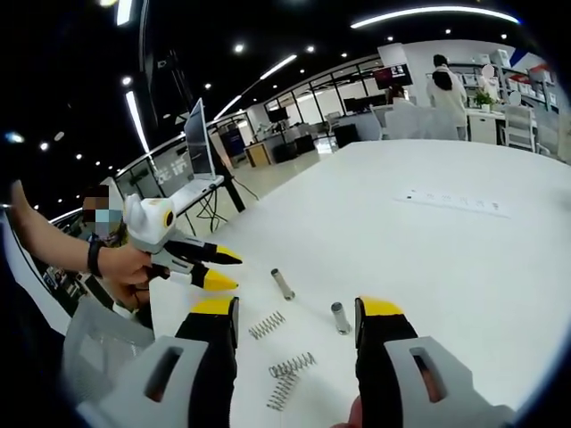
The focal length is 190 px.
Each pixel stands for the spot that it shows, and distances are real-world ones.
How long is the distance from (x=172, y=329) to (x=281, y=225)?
0.350m

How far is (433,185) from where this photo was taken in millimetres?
374

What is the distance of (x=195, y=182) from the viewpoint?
2.075ft

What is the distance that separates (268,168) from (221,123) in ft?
7.800

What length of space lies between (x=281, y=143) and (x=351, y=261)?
518.2 centimetres

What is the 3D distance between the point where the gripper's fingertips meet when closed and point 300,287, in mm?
159

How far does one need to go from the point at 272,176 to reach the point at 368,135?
2.414 m

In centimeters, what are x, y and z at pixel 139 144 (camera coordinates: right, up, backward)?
(-445.5, 211.2, -381.1)

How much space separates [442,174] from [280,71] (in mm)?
5737

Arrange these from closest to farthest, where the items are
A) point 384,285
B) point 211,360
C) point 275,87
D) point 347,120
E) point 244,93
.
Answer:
point 211,360 → point 384,285 → point 347,120 → point 244,93 → point 275,87

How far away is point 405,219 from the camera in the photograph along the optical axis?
320mm

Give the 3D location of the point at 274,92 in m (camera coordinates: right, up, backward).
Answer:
(-0.637, 4.160, -5.255)

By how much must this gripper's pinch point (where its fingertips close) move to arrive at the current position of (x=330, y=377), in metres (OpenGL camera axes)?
(0.035, -0.109, -0.019)

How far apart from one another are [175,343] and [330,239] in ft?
1.064

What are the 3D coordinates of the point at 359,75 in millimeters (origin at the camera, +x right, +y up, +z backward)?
(2067, 4500, -4458)

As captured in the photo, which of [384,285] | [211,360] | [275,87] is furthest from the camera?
[275,87]

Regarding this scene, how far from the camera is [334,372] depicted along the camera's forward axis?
149 millimetres

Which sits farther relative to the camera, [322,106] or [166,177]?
[322,106]

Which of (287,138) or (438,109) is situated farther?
(287,138)

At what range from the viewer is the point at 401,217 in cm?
33.0

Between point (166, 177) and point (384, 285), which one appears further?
point (166, 177)

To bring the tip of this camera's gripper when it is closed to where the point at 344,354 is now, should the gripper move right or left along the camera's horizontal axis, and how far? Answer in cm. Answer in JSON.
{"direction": "right", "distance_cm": 5.3}

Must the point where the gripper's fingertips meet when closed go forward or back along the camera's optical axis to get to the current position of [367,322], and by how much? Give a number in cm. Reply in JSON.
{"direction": "back", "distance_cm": 5.1}

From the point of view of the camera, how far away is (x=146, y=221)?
19.7cm

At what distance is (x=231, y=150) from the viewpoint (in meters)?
5.414

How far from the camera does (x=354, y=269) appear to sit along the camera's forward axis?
0.271m

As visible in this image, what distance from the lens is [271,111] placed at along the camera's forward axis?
177.97 inches
